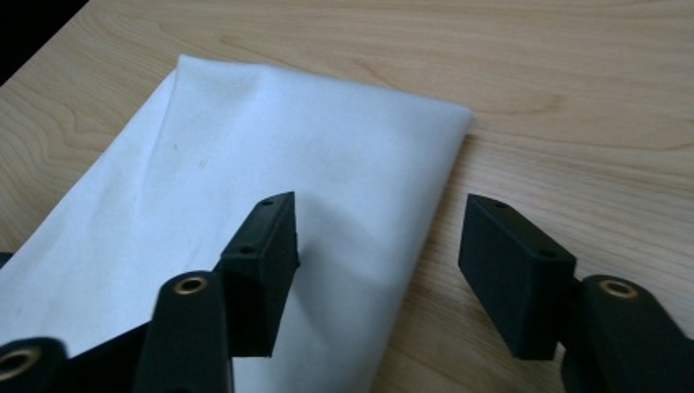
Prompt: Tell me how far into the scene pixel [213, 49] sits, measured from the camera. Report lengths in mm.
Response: 242 mm.

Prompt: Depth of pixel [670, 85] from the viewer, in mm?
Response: 120 mm.

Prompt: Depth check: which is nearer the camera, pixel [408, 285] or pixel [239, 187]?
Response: Pixel [408, 285].

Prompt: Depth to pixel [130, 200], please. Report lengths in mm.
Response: 185 mm.

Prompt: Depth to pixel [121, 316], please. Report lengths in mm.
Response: 154 mm.

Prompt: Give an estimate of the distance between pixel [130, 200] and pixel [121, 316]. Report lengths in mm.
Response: 61 mm.

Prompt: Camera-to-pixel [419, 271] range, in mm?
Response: 121 mm.

